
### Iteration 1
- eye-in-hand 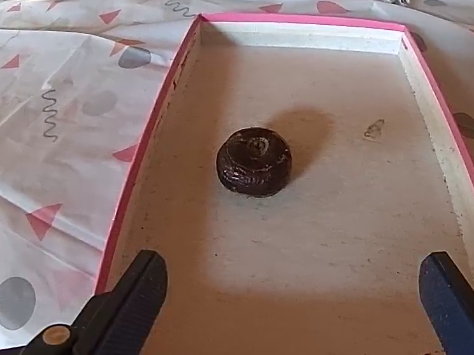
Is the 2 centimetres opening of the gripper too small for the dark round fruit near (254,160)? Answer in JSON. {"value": true}
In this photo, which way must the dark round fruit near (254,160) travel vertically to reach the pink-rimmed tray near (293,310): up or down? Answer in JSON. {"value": "down"}

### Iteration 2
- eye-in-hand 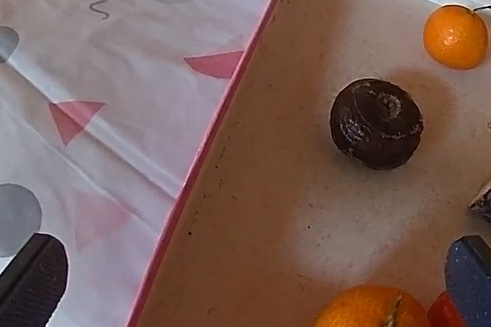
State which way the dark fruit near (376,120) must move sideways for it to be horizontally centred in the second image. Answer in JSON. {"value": "left"}
